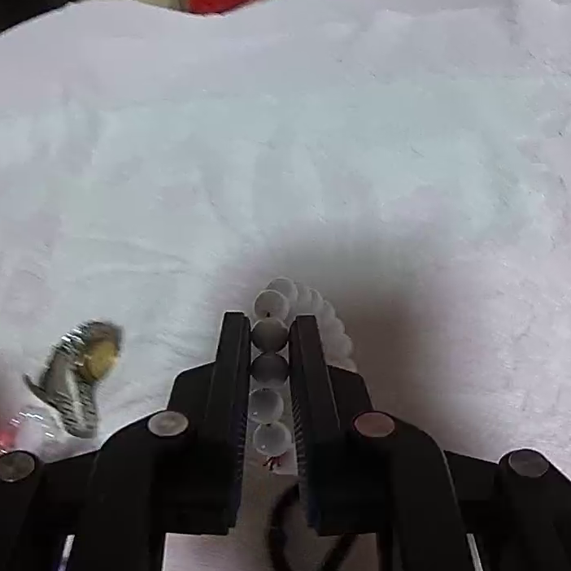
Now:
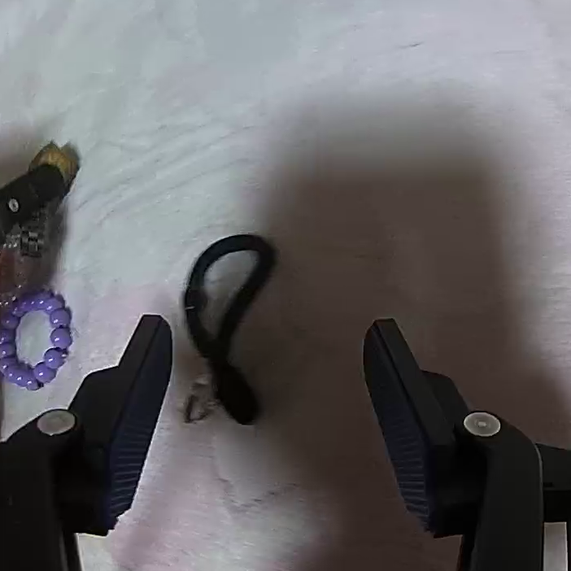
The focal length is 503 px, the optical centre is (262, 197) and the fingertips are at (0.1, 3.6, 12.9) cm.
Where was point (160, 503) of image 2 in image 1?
out of view
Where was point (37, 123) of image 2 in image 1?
[55, 276]
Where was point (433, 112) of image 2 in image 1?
[512, 368]
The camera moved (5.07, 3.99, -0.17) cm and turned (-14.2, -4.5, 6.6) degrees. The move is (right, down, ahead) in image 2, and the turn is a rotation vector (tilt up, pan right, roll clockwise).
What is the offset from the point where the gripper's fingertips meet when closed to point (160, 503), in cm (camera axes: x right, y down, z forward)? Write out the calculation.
In image 1: out of view, so can't triangulate
Depth by eye ≈ 14.7 cm
Right of the camera ≈ -3.5 cm
Down from the camera ≈ 10.5 cm
From the fingertips = (right, down, depth) - fingertips = (-3.5, 10.5, 14.7) - (0.1, 3.6, 12.9) = (-3.6, 6.9, 1.8) cm
Between the fingers? no
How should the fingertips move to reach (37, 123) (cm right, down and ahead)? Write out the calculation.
In image 1: (55, 276)
Lens distortion: too large to triangulate
Depth by eye ≈ 32.6 cm
Right of the camera ≈ -15.9 cm
Down from the camera ≈ -5.2 cm
From the fingertips = (right, down, depth) - fingertips = (-15.9, -5.2, 32.6) - (0.1, 3.6, 12.9) = (-16.0, -8.8, 19.7) cm
Between the fingers? no
